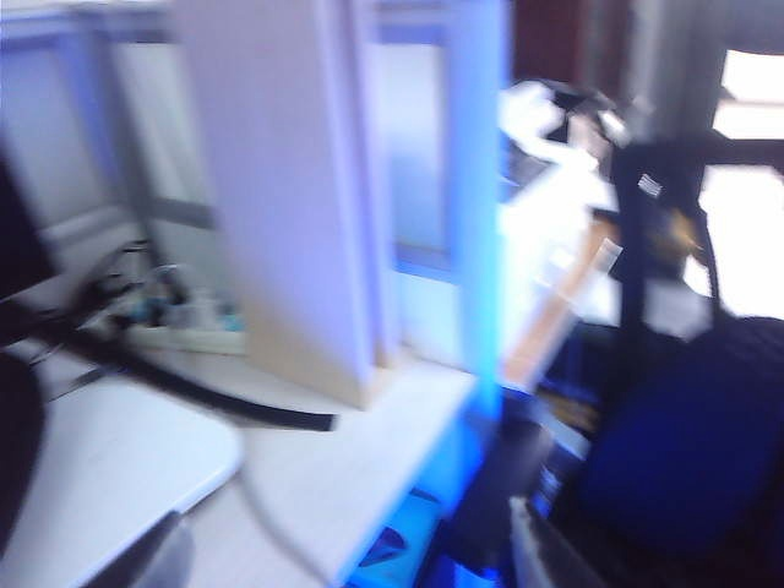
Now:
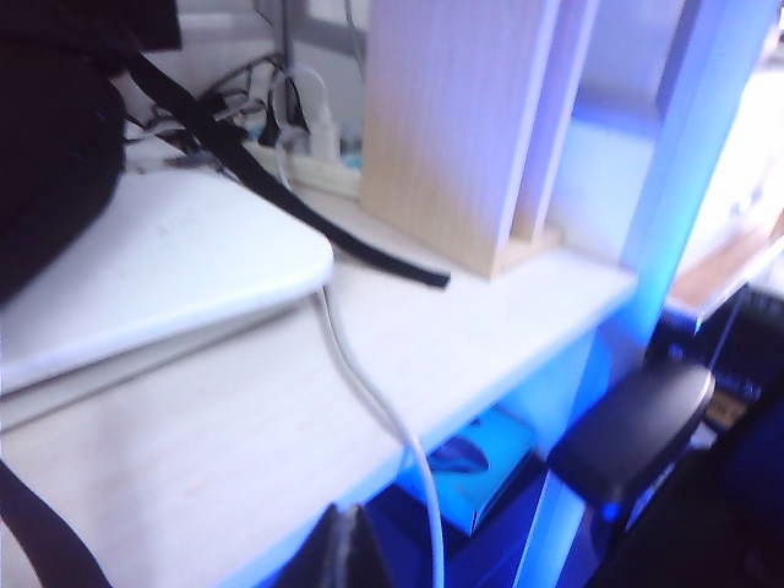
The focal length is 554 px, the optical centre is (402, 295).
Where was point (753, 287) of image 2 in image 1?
[584, 318]
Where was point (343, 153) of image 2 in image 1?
[221, 315]
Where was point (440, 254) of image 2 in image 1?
[323, 394]
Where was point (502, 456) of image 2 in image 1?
[417, 535]
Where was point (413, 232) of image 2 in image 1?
[298, 380]
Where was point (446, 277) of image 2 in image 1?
[332, 419]
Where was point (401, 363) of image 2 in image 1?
[311, 512]
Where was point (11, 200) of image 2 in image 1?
out of view
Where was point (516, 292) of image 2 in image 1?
[388, 415]
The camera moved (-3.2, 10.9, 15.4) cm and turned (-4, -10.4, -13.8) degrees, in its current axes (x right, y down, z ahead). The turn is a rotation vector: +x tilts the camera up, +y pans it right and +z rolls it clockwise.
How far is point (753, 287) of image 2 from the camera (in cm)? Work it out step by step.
Same point in image 1: (584, 318)
Lens distortion: small
Without the rotation = (584, 318) rotated by (4, 10.4, 13.8) degrees = (695, 339)
Shift in x = 695 - 753 = -58 px
Pixels from centre = 695 - 402 = 293 px
Depth = (focal length × move right - pixels from centre × move ahead) / shift = (554 × (-3.2) - 293 × 15.4) / (-58) = (-1772.8 - 4512.2) / (-58) = -6285 / (-58) = 108.4 cm
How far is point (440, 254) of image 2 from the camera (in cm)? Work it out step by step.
Same point in image 1: (323, 394)
Lens distortion: small
Without the rotation = (323, 394) rotated by (4, 10.4, 13.8) degrees = (407, 345)
Shift in y = 345 - 254 = 91 px
Pixels from centre = 345 - 295 = 50 px
Depth = (focal length × move down - pixels from centre × move ahead) / shift = (554 × 10.9 - 50 × 15.4) / 91 = (6038.6 - 770) / 91 = 5268.6 / 91 = 57.9 cm
